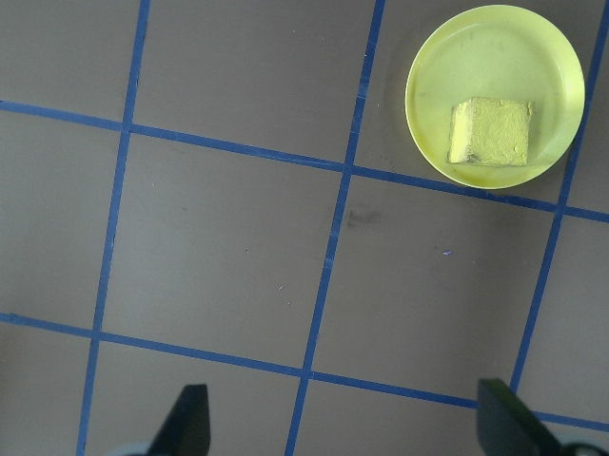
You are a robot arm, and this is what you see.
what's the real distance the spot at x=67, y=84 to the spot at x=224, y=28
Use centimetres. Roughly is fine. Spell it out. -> Eighteen centimetres
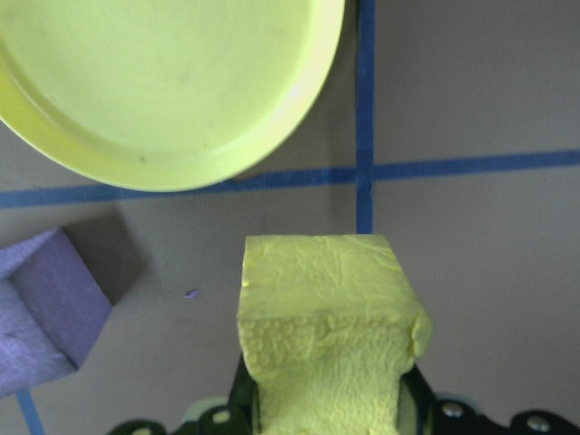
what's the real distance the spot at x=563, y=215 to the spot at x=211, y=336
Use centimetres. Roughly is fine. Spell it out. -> Twenty-five centimetres
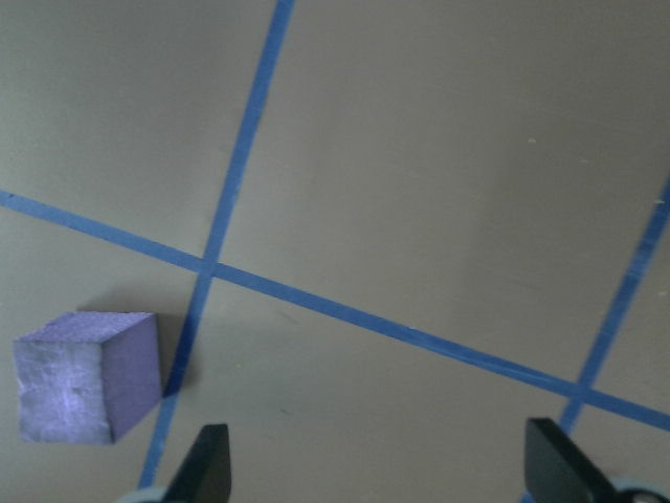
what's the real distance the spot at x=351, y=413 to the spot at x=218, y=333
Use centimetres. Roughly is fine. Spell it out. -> Ten centimetres
